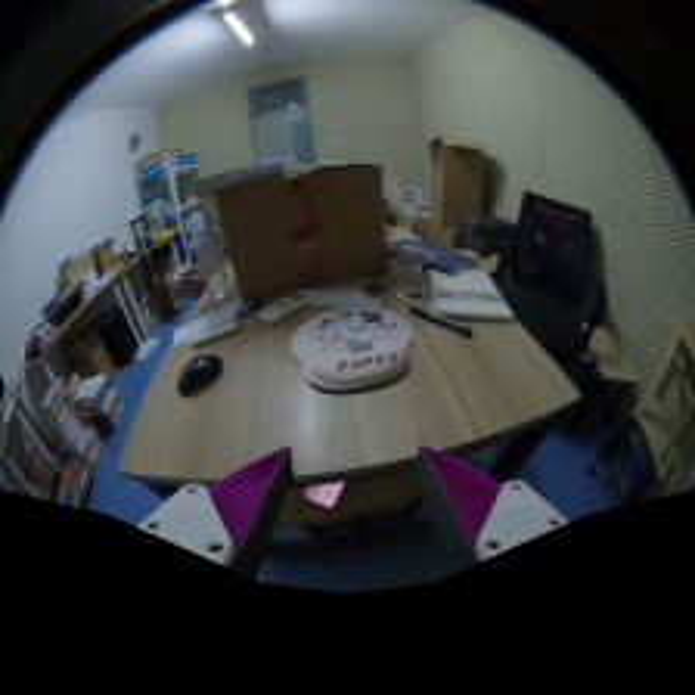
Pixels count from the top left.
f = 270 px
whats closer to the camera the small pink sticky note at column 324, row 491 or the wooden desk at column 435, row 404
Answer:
the wooden desk
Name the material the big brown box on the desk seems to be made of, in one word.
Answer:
Cardboard
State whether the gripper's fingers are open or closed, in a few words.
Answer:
Open, spread apart
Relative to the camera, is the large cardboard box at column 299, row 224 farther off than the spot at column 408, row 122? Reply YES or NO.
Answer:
NO
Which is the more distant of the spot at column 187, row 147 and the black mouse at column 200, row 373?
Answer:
the spot at column 187, row 147
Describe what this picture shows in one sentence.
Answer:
A gripper's two purple-lined fingers face a wooden desk holding a mouse, a mouse pad, papers and a big box in a cluttered office.
